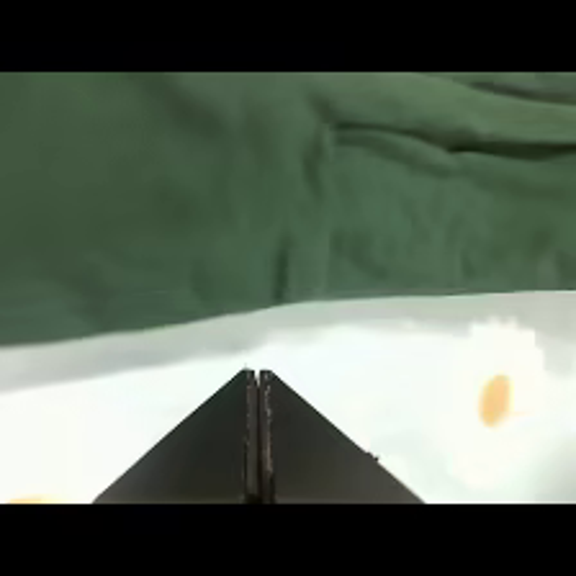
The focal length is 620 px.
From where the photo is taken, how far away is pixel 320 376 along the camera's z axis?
1.126 feet

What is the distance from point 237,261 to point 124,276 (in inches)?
2.31

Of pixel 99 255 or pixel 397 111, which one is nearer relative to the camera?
pixel 99 255

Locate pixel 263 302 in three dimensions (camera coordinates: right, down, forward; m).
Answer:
(-0.002, 0.002, 0.318)

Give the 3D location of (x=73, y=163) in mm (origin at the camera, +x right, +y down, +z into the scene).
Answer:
(-82, -56, 259)

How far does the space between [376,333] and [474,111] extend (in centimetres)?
15.6

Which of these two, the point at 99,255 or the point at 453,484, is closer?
the point at 99,255

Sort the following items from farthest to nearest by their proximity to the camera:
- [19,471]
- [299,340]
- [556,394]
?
[556,394], [299,340], [19,471]

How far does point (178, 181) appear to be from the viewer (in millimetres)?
285

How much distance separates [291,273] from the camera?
1.069 feet

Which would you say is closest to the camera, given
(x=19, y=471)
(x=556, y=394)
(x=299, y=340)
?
(x=19, y=471)

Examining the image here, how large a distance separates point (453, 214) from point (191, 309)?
0.193m

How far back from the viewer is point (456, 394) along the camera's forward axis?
1.340 feet

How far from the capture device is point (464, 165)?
0.395 m

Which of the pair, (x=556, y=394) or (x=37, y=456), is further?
(x=556, y=394)

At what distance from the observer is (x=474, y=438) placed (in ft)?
1.385

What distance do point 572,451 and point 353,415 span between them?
0.240 metres

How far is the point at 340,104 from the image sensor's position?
33.2 cm

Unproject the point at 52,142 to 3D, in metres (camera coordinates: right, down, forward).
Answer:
(-0.089, -0.064, 0.254)

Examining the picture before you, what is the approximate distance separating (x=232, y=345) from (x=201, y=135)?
0.339 ft

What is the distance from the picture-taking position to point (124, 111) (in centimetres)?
26.9

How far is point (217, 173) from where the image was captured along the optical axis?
0.968 ft

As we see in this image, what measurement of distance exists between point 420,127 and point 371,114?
0.130ft
